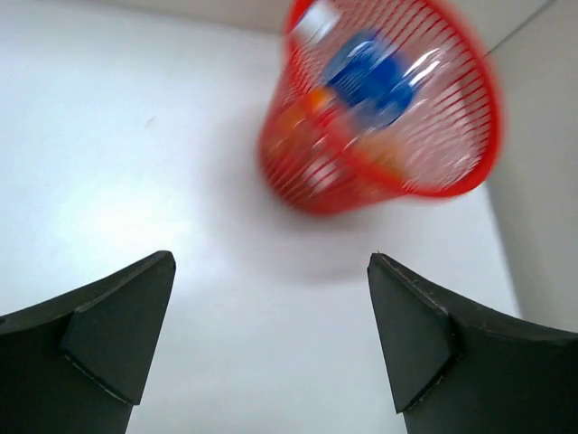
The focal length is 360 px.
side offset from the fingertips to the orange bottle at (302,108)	23 millimetres right
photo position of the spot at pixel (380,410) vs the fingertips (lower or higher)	lower
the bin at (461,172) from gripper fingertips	318 millimetres
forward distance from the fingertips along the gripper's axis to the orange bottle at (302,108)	206 millimetres
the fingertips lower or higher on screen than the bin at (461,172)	lower
